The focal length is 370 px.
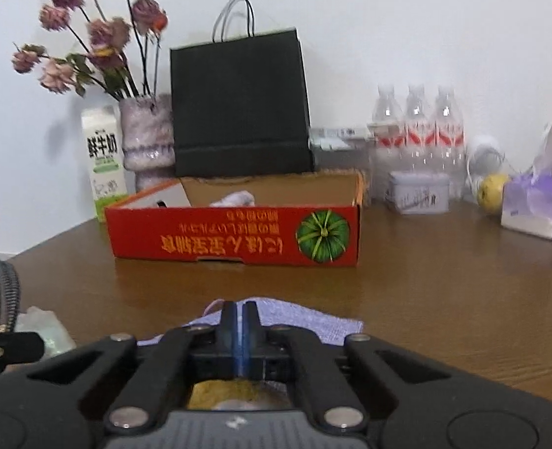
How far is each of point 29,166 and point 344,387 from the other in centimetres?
111.6

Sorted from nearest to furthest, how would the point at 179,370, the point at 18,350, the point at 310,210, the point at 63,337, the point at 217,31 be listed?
the point at 179,370 < the point at 18,350 < the point at 63,337 < the point at 310,210 < the point at 217,31

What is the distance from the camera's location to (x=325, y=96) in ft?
2.322

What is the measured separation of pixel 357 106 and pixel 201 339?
0.688 metres

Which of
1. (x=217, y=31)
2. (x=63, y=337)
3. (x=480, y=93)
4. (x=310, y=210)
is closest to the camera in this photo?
(x=63, y=337)

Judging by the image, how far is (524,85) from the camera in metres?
0.612

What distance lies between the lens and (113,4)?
2.348ft

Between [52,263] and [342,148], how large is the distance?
507 mm

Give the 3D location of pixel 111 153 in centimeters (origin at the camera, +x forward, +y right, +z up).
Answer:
(66.5, -32.3, 14.2)

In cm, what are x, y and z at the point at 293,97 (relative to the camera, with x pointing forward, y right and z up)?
(60.4, 3.3, 21.7)

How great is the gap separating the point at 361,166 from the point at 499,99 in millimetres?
360

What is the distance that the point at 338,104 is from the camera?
0.708m

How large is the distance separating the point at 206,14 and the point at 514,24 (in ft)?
2.229

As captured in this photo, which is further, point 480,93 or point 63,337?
point 480,93

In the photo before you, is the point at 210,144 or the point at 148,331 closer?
the point at 148,331

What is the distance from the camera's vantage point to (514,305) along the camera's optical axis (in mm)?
283

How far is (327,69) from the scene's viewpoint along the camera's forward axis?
69.1cm

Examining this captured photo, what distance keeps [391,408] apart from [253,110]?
616mm

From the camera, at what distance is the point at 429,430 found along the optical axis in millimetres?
51

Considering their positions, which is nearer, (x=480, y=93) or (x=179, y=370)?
(x=179, y=370)

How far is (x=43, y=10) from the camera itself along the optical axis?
21.34 inches

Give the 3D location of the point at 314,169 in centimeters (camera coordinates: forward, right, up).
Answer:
(65.0, 6.9, 9.8)

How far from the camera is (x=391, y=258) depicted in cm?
41.8
